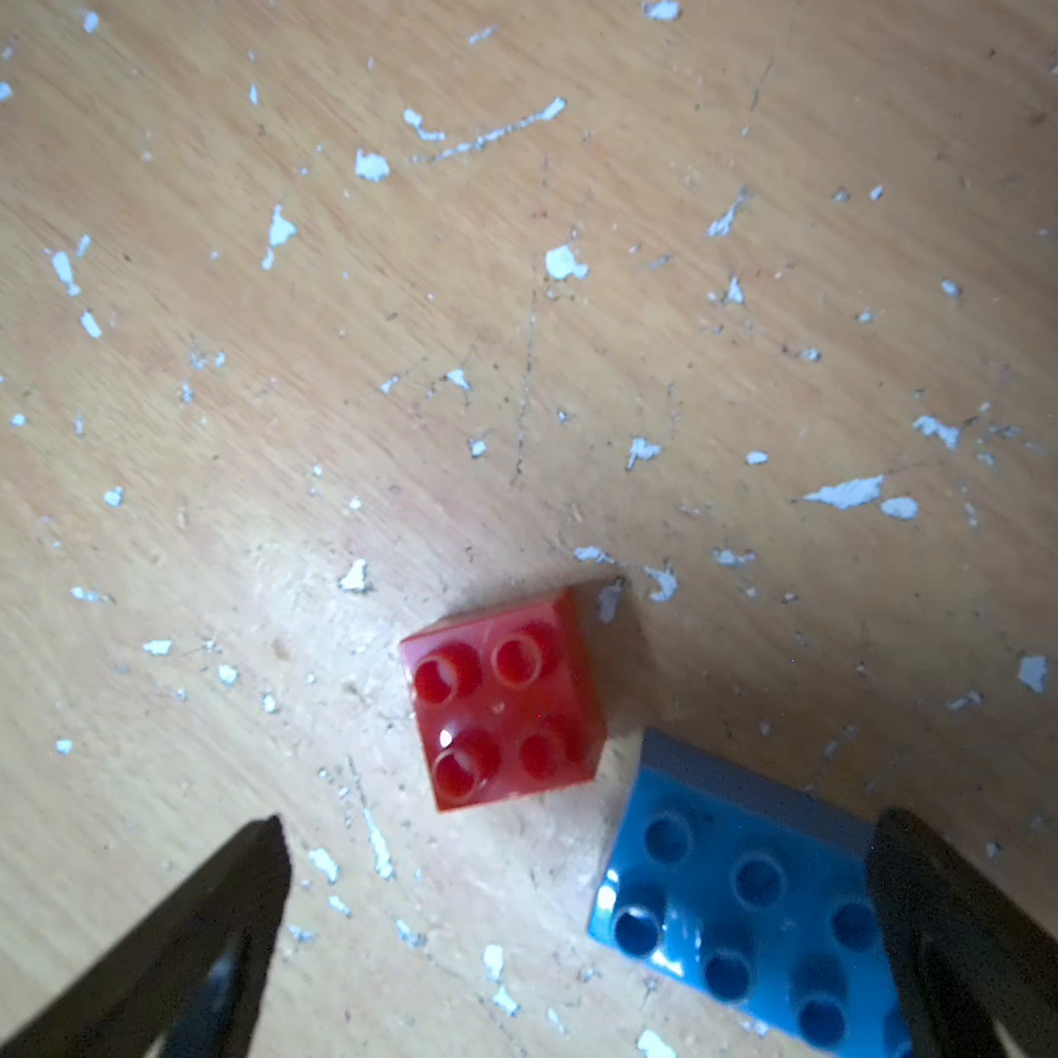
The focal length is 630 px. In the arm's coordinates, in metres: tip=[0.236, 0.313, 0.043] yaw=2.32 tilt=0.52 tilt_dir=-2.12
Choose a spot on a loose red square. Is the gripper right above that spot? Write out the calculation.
Loose red square: pixel (501, 705)
Spot straight below the gripper: (580, 798)
Gap right in the image ≈ -0.015 m
Gap up in the image ≈ 0.015 m
Image right, in the arm's axes = (cos(yaw), sin(yaw)) = (cos(2.32), sin(2.32)) = (-0.681, 0.732)
Image up, in the arm's axes = (-sin(yaw), cos(yaw)) = (-0.732, -0.681)
Move = gap right · image right + gap up · image up = -0.015 · (-0.681, 0.732) + 0.015 · (-0.732, -0.681) = (-0.001, -0.021) m
Goal = tip + move = (0.236, 0.313) + (-0.001, -0.021) = (0.235, 0.292) m
Length of the move = √((-0.001)² + (-0.021)²) = 0.021 m
Lined up (within 0.02 m)? 0.021 ≥ 0.02, so no
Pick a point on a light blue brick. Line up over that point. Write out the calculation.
Light blue brick: pixel (743, 907)
Spot straight below the gripper: (580, 798)
Gap right in the image ≈ 0.028 m
Gap up in the image ≈ -0.014 m
Image right, in the arm's axes = (cos(yaw), sin(yaw)) = (cos(2.32), sin(2.32)) = (-0.681, 0.732)
Image up, in the arm's axes = (-sin(yaw), cos(yaw)) = (-0.732, -0.681)
Move = gap right · image right + gap up · image up = 0.028 · (-0.681, 0.732) + (-0.014) · (-0.732, -0.681) = (-0.009, 0.030) m
Goal = tip + move = (0.236, 0.313) + (-0.009, 0.030) = (0.227, 0.343) m
Length of the move = √((-0.009)² + 0.030²) = 0.031 m
Lined up already (within 0.02 m)? 0.031 ≥ 0.02, so no
